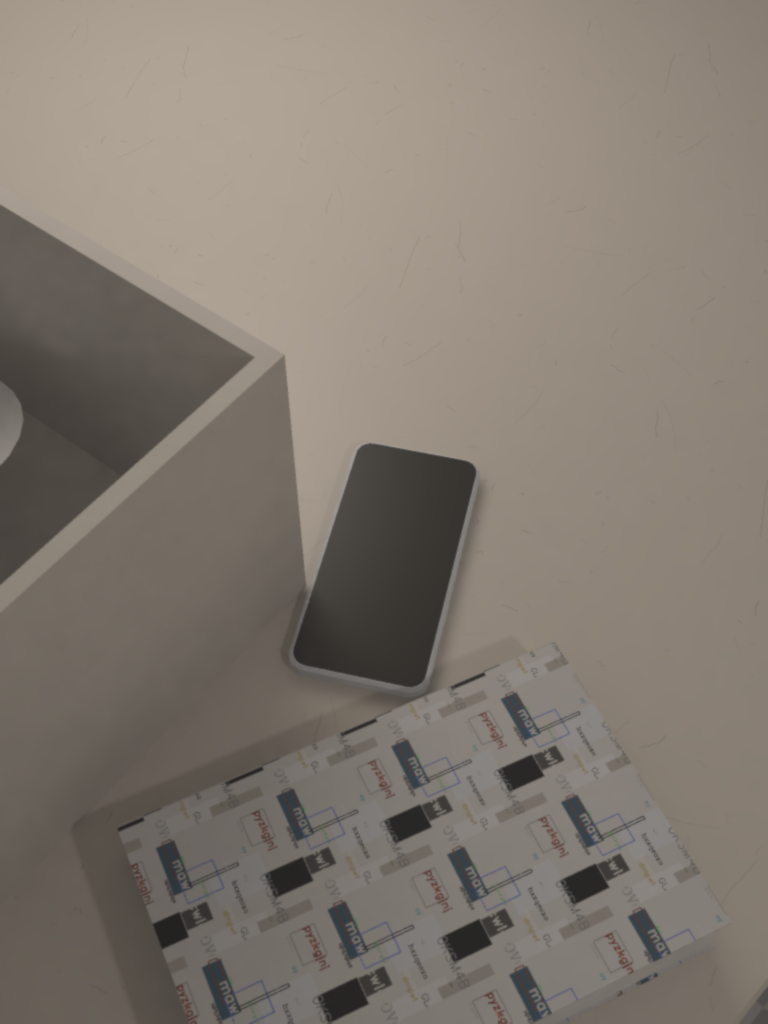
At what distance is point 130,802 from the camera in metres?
0.590

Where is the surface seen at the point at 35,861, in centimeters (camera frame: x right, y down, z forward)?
(-15.1, 15.2, 56.9)

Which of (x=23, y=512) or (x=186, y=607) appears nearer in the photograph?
(x=186, y=607)

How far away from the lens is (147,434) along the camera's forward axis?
63.6cm

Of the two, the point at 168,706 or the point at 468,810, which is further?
the point at 168,706

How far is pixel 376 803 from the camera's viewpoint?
556 mm

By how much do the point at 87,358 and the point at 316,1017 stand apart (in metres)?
0.313

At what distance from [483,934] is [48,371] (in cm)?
34.7

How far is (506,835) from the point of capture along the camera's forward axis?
548 millimetres

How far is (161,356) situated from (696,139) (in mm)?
454

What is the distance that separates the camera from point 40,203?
2.704 feet

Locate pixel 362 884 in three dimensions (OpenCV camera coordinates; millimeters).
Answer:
(-9, 152, 535)

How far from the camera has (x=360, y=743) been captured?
57.2 centimetres

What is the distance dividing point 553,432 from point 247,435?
238 mm

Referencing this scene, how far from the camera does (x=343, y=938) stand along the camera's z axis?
523 millimetres

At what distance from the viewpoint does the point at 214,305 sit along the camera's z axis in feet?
2.532

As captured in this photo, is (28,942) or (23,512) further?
(23,512)
